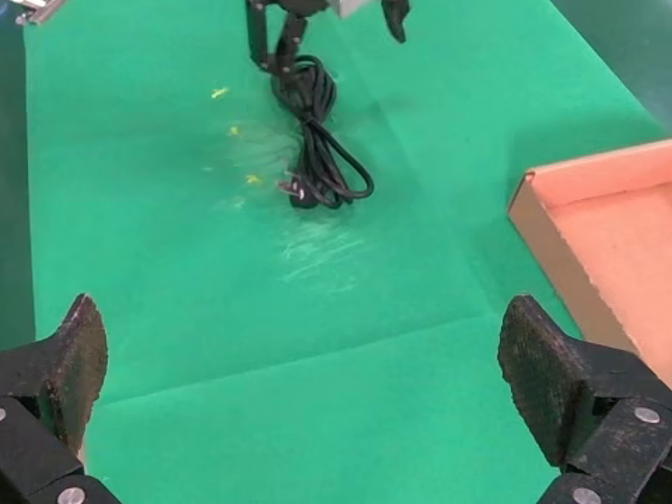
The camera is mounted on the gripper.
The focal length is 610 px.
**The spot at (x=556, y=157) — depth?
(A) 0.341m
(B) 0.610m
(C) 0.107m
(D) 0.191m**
B

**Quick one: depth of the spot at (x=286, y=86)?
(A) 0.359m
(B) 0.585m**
B

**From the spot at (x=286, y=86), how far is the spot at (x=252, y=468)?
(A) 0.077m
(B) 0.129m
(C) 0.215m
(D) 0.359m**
D

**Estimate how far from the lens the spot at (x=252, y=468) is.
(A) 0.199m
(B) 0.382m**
B

